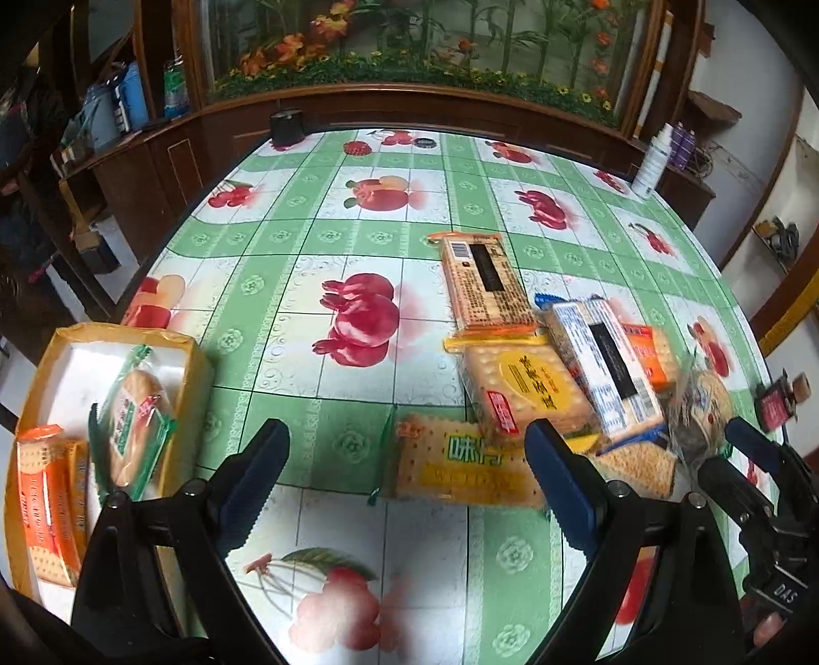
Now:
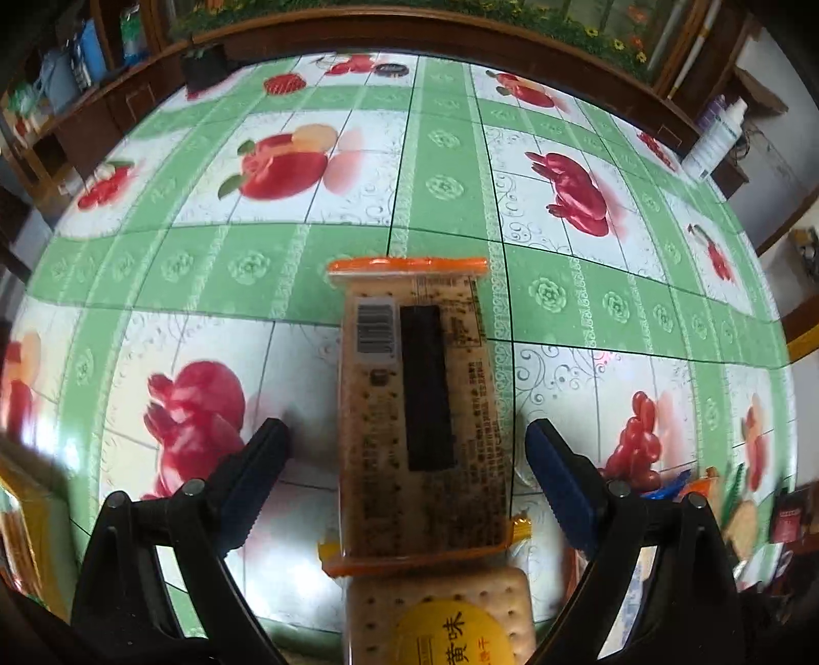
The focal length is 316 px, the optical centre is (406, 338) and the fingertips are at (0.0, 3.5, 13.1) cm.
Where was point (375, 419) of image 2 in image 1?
[467, 276]
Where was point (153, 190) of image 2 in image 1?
[287, 200]
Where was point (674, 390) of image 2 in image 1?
[621, 298]
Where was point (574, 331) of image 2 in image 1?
[549, 266]
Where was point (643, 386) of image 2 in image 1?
[596, 292]
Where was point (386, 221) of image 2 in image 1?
[448, 222]
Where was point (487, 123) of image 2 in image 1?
[490, 176]
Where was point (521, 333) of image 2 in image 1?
[522, 265]
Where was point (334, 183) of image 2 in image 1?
[415, 205]
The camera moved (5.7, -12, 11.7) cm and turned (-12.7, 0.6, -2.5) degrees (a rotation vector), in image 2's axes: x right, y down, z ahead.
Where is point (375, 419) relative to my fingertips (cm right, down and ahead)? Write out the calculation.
Match in image 1: (467, 276)
Lens distortion: small
Without the rotation = (467, 276) rotated by (12.7, -0.6, 2.5) degrees = (472, 202)
Parallax in y = 202 - 419 = -217 px
Pixels from centre = 202 - 338 = -136 px
Depth = (focal length * move down - pixels from centre * move ahead) / parallax = (316 * (-12) - (-136) * 11.7) / (-217) = (-3792 - (-1591.2)) / (-217) = -2200.8 / (-217) = 10.1 cm
Right of the camera = (x - centre x) * depth / focal length = (375 - 406) * 10.1 / 316 = -1.0 cm
Down from the camera = (y - centre y) * depth / focal length = (419 - 338) * 10.1 / 316 = 2.6 cm
Offset = (right, down, depth) - fingertips = (-1.0, 2.6, 10.1) - (0.0, 3.5, 13.1) = (-1.0, -0.9, -3.0) cm
Would closing now pinch that exact spot? maybe
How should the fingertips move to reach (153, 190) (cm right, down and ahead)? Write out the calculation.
Match in image 1: (287, 200)
Lens distortion: too large to triangulate
Depth by eye ~ 15.9 cm
Right of the camera ~ -18.9 cm
Down from the camera ~ -11.0 cm
Offset = (right, down, depth) - fingertips = (-18.9, -11.0, 15.9) - (0.0, 3.5, 13.1) = (-18.9, -14.5, 2.8) cm
Would closing now pinch that exact spot? no
